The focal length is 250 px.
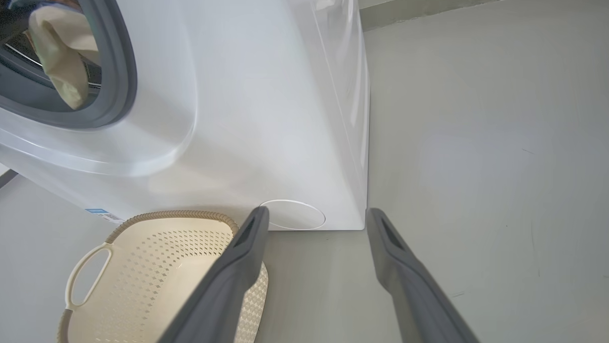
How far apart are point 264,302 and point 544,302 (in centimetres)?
38.3

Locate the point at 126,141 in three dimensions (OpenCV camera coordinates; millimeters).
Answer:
(-233, -39, 327)

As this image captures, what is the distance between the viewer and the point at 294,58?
0.180m

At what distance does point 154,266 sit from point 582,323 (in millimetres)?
660

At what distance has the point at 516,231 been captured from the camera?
1.111 feet

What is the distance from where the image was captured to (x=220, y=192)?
1.223 feet

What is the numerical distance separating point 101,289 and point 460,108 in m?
0.745

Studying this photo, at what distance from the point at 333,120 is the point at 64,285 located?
2.779ft

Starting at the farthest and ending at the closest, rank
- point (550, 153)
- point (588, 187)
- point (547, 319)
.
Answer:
point (550, 153)
point (588, 187)
point (547, 319)

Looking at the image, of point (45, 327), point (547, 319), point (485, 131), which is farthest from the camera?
point (45, 327)

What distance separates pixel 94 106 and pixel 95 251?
272 mm

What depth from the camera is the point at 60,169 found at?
390 mm

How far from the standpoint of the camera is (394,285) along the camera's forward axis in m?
0.075

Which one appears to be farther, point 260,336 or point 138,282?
point 138,282

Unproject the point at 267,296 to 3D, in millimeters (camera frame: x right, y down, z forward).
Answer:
(-62, 212, 418)

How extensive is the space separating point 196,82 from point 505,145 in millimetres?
489

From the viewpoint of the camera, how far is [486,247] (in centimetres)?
34.2

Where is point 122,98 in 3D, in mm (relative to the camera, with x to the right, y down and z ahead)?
(-192, -77, 262)

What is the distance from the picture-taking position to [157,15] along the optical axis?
186mm

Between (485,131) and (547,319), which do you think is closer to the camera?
(547,319)

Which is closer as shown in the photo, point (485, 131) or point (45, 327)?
point (485, 131)

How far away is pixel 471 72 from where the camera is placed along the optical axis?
540 millimetres

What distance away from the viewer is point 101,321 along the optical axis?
0.397m
